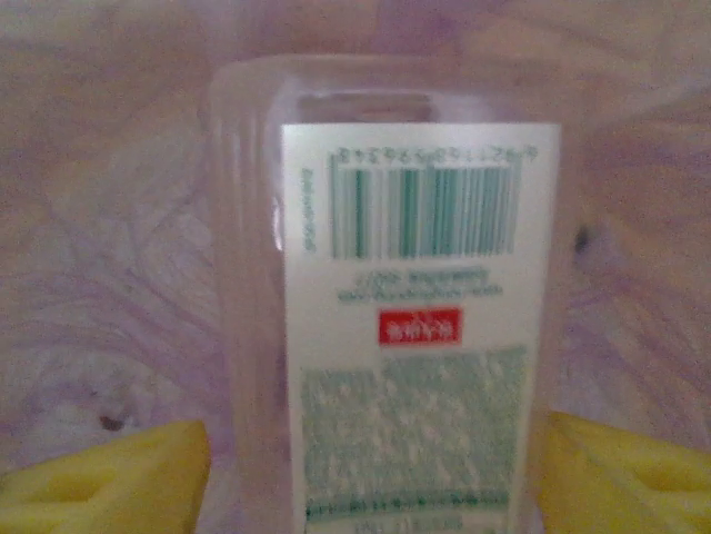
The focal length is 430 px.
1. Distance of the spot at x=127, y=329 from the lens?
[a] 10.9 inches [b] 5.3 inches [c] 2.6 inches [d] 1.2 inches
b
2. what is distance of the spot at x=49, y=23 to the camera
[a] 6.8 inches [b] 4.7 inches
b
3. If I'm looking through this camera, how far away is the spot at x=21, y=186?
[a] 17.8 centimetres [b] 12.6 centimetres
b
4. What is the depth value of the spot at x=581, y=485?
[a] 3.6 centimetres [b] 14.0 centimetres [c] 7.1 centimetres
c
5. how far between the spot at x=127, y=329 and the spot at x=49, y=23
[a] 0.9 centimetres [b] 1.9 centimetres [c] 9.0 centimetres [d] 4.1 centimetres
c
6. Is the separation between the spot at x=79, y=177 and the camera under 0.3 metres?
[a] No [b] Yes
b
